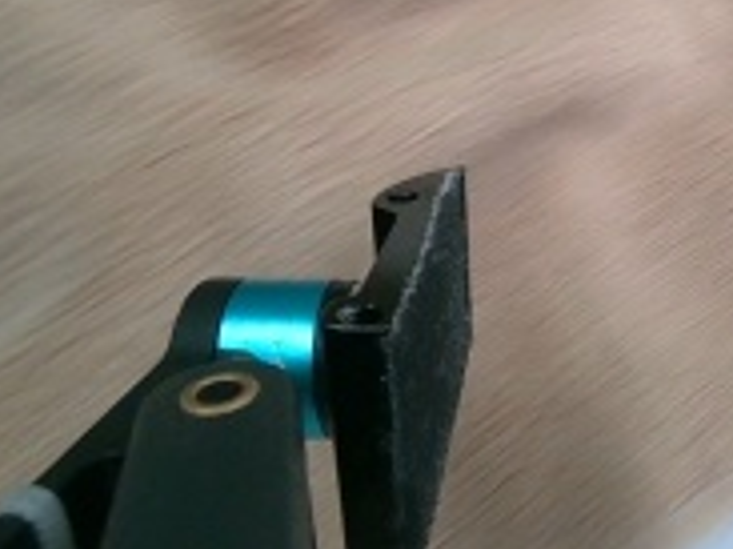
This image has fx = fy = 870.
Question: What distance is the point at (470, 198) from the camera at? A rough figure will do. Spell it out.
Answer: two hundred three millimetres

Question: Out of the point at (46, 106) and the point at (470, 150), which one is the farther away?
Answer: the point at (46, 106)

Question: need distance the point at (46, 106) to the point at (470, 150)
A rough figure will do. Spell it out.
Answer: one hundred eleven millimetres

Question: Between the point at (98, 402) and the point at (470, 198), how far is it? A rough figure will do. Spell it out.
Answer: eighty-eight millimetres

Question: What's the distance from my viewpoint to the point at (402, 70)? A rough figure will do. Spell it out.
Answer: two hundred twenty-eight millimetres

